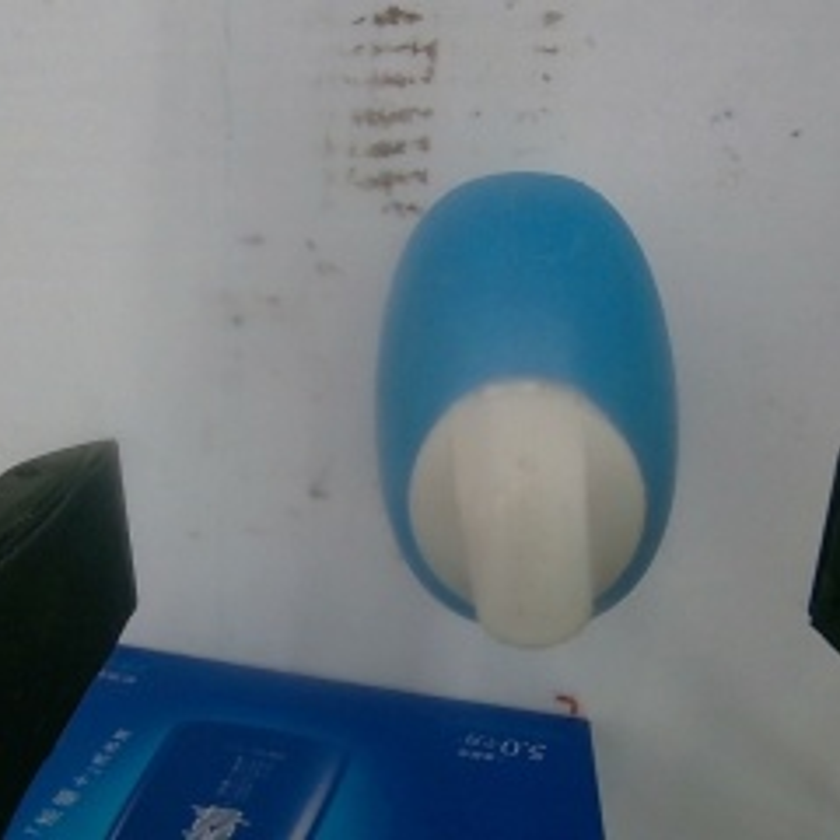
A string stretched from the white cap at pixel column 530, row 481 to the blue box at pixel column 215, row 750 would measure 0.225 m.
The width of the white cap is 0.032 m.
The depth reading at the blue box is 0.276 m.
